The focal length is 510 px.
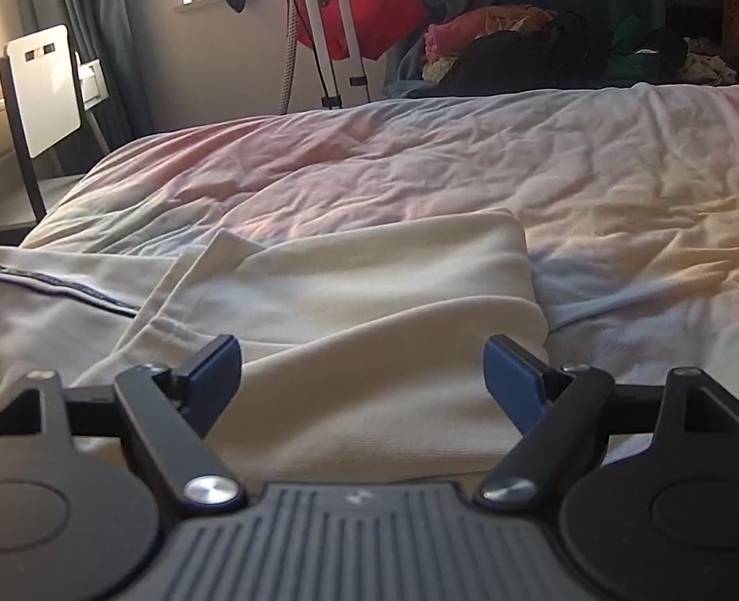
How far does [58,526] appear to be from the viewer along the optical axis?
4.8cm

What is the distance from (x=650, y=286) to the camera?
0.342 meters

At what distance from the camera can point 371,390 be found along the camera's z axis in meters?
0.245

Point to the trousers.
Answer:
[353, 318]

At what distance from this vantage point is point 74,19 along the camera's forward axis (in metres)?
1.508

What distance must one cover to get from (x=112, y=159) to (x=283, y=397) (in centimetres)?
63.6

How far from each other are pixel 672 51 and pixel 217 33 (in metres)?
1.521

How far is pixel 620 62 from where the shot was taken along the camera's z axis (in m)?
1.040

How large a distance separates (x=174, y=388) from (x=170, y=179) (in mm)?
587

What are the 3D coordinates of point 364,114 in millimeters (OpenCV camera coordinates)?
(-6, -262, 685)

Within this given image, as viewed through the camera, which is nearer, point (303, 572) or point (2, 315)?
point (303, 572)

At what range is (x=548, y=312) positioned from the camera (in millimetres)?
336

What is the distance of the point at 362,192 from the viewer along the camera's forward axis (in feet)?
1.753

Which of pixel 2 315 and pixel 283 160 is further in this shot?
pixel 283 160

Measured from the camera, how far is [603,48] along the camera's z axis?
1.083 meters

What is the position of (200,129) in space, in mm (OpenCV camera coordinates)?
(-259, -255, 714)

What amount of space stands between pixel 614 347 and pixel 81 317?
379mm

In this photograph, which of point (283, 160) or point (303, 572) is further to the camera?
point (283, 160)
